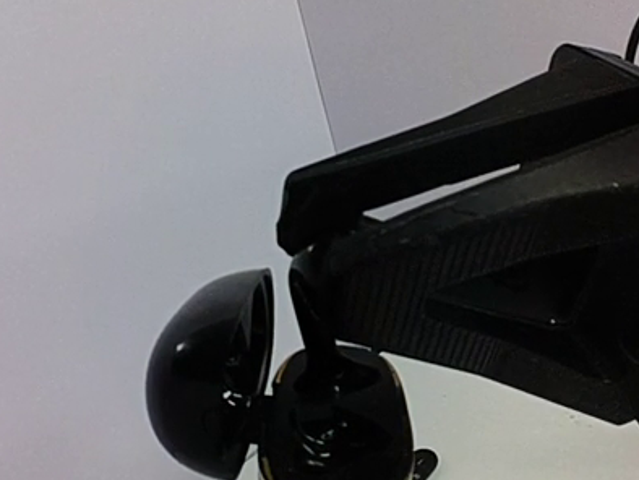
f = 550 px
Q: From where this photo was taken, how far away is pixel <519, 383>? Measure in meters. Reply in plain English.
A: Along the camera's viewing axis, pixel <519, 383> is 0.100 m out.
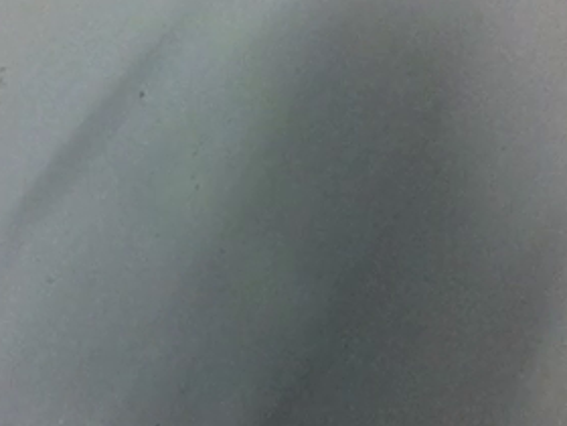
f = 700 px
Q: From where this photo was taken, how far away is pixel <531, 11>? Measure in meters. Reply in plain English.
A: Along the camera's viewing axis, pixel <531, 11> is 0.116 m out.
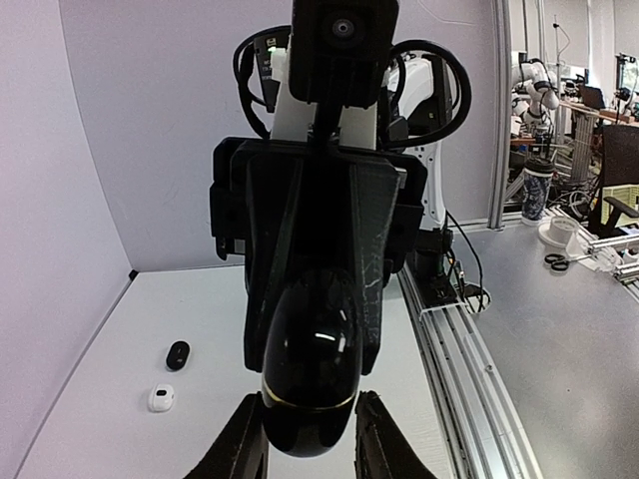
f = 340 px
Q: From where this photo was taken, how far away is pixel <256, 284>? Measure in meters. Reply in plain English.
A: Along the camera's viewing axis, pixel <256, 284> is 0.093 m out.
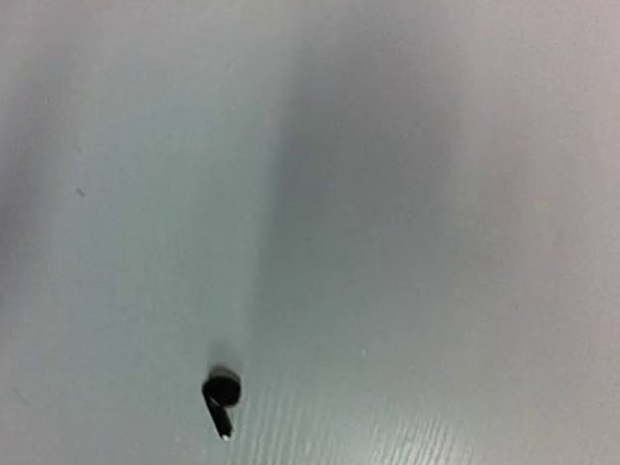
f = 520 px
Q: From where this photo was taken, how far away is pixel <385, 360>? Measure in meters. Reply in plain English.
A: Along the camera's viewing axis, pixel <385, 360> is 0.227 m out.
